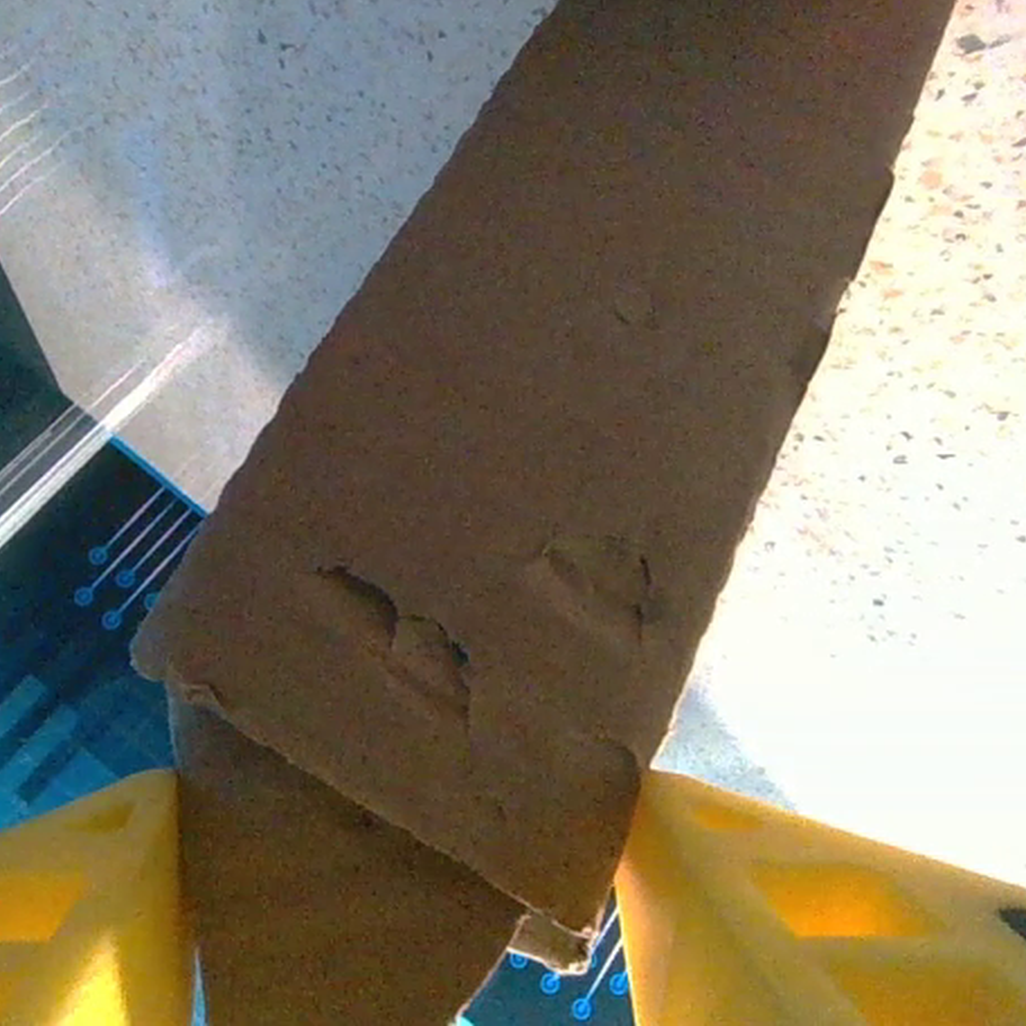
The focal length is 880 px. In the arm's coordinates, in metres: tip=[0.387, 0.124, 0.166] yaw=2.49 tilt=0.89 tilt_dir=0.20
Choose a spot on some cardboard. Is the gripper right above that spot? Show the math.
Cardboard: pixel (451, 581)
Where the gripper would land: (414, 822)
Error right in the image: about -0.010 m (measured parallel to the ground, though from here the point appears right of the landing spot)
Error up in the image: about 0.018 m
Image right, in the arm's axes = (cos(yaw), sin(yaw)) = (cos(2.49), sin(2.49)) = (-0.795, 0.606)
Image up, in the arm's axes = (-sin(yaw), cos(yaw)) = (-0.606, -0.795)
Move = error right * image right + error up * image up = -0.010 * (-0.795, 0.606) + 0.018 * (-0.606, -0.795) = (-0.003, -0.020) m
Target = tip + move = (0.387, 0.124) + (-0.003, -0.020) = (0.384, 0.104) m
Distance to move = sqrt((-0.003)^2 + (-0.020)^2) = 0.02022 m
Lined up (within 0.02 m)? 0.02022 >= 0.02, so no
